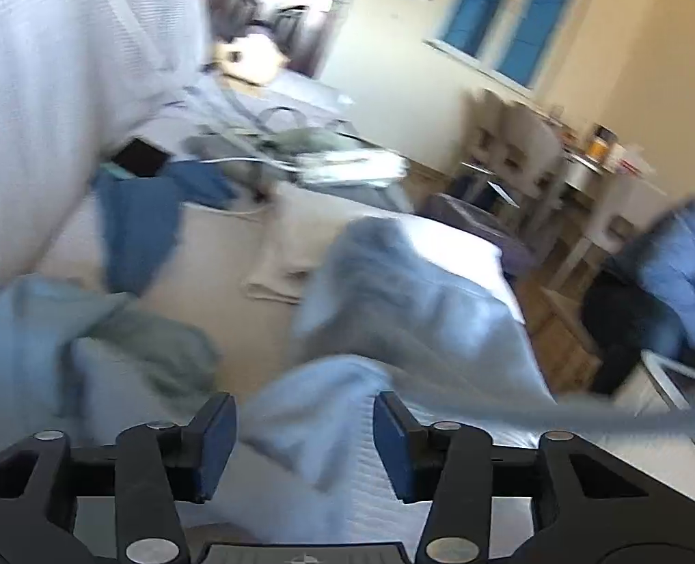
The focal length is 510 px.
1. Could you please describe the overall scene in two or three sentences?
A bed or similar flat surface with pale covers is strewn with blue and grey-green fabric, a dark phone-like device and some cables. To the right, a person in dark clothing is partly visible near light-coloured chairs and a table with items on it. The dark jaws of a gripper appear along the bottom, and a window is set in the cream wall at the back.
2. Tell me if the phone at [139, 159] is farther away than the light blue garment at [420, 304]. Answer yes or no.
yes
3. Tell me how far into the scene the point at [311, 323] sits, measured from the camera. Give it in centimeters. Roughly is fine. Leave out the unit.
44
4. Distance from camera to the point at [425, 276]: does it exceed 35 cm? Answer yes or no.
yes
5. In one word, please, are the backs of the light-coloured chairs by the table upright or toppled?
Upright
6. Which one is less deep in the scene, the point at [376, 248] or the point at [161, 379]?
point at [161, 379]
